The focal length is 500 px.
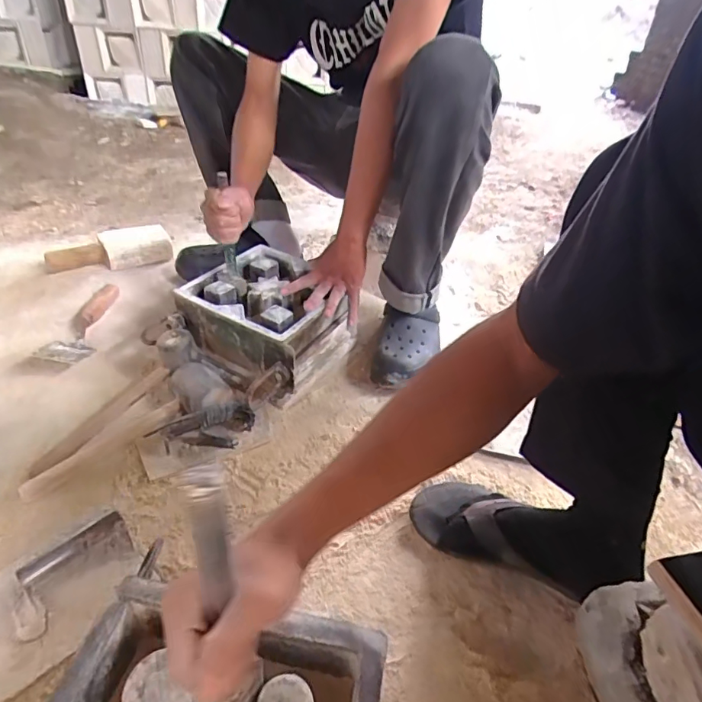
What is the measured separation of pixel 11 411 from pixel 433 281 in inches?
26.89

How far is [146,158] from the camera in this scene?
174.9cm

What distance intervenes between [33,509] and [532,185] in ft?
6.333

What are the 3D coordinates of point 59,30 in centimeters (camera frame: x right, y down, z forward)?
(-108.8, -119.6, 185.1)

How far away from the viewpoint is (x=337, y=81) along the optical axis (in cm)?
95.1

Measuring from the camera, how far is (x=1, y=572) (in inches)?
21.54

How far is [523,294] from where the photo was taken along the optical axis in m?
0.366

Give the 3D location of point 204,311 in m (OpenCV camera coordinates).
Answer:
(-0.234, -0.063, 0.790)

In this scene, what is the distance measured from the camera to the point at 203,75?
92.9cm

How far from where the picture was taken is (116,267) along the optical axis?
1017 mm

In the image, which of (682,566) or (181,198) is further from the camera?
(181,198)

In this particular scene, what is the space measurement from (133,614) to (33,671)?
5.79 inches

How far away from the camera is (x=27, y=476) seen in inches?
25.05

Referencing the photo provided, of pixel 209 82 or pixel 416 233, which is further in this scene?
pixel 209 82

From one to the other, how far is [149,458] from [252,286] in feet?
1.048

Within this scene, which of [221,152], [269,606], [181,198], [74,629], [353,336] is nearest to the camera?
[269,606]

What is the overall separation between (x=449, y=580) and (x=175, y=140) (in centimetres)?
193.2

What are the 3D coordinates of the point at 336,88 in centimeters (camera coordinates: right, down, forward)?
(-2.9, -50.9, 95.9)

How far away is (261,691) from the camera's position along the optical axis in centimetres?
38.4

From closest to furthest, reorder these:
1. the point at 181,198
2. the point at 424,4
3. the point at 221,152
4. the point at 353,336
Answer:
the point at 424,4 < the point at 353,336 < the point at 221,152 < the point at 181,198

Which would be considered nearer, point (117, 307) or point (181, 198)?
point (117, 307)

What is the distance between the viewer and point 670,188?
250 mm

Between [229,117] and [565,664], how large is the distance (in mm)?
1114
